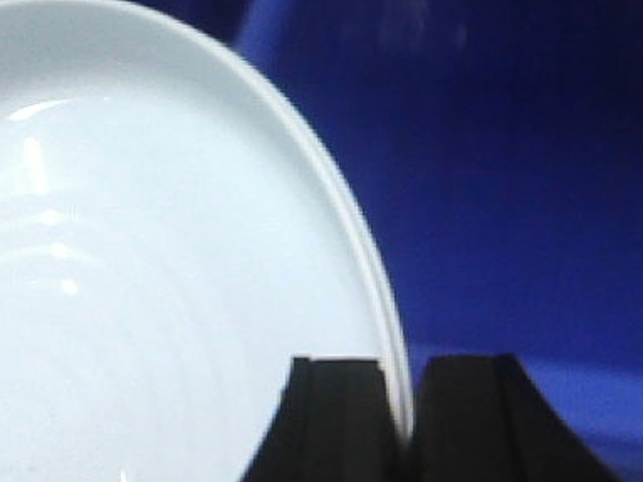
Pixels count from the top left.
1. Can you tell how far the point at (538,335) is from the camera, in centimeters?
Around 41.6 cm
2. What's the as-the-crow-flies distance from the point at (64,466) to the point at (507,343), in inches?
Around 11.6 in
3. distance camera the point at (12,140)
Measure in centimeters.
Around 17.3 cm
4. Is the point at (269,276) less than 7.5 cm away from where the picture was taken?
No
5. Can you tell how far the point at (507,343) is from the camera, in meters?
Around 0.416 m
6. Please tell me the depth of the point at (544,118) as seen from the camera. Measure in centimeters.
Around 50.0 cm
